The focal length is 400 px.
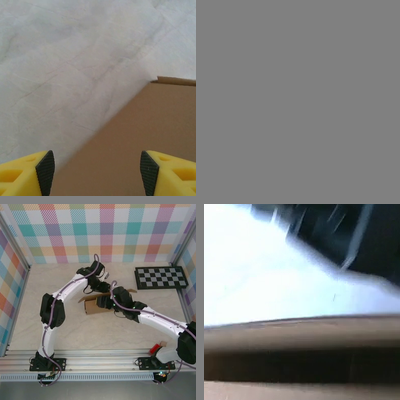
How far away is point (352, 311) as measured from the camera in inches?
12.81

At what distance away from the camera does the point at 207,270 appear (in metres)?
0.46

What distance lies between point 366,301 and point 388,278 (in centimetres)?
24.2

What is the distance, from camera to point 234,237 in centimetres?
44.9

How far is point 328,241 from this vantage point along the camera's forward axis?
0.09 m

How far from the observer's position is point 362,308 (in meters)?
0.32

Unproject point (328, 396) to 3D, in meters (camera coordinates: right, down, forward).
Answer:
(0.007, 0.027, 0.111)

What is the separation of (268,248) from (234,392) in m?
0.29

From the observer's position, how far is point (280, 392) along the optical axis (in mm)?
120

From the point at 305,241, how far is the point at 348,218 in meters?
0.01

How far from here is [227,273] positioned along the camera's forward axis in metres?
0.43

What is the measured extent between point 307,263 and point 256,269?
6.3 cm

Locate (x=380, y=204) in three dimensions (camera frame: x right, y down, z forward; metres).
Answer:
(0.014, -0.018, 0.073)

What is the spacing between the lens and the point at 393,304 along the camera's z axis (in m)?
0.30

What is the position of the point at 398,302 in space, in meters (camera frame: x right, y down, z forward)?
(0.073, 0.001, 0.303)

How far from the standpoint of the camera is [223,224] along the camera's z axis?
46.8 centimetres
